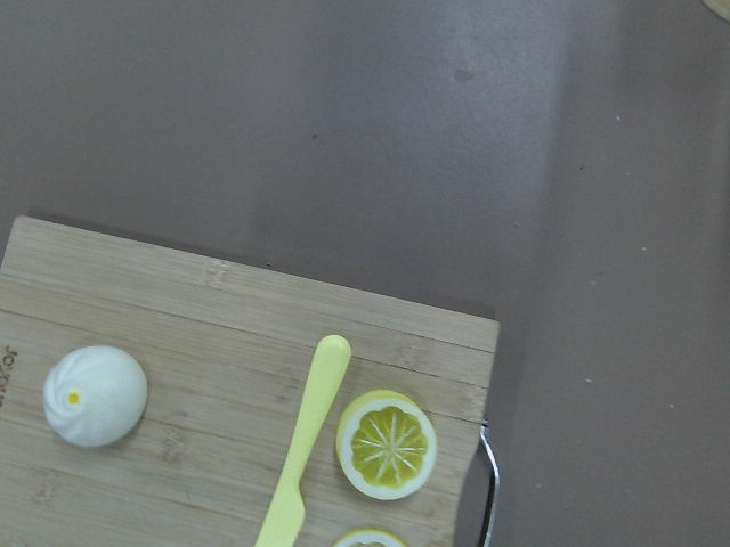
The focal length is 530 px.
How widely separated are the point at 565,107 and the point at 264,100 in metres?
0.211

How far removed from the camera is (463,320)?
33.5cm

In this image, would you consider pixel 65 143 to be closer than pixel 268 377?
No

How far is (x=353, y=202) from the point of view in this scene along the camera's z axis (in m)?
0.365

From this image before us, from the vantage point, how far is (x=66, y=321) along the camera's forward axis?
344 millimetres

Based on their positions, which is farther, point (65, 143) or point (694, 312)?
point (65, 143)

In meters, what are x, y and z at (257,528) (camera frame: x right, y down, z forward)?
(-0.067, 0.158, 0.324)

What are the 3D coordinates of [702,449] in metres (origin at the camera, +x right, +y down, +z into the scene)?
(0.216, 0.115, 0.338)

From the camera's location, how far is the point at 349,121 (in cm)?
37.1

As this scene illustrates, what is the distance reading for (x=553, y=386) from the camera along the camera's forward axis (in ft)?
1.135

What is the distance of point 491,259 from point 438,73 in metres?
0.137

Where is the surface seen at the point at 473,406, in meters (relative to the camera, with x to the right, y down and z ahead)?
(0.067, 0.084, 0.329)

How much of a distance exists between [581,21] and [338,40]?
0.568 feet

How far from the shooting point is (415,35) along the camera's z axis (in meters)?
0.377

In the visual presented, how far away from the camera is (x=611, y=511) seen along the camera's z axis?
13.22 inches

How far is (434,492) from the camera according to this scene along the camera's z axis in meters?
0.324

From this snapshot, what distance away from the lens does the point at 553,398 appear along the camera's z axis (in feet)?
1.132

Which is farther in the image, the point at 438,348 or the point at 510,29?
the point at 510,29

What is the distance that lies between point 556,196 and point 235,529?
299 mm

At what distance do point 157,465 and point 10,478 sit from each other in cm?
9.5

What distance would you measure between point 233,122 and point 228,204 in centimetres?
6.0
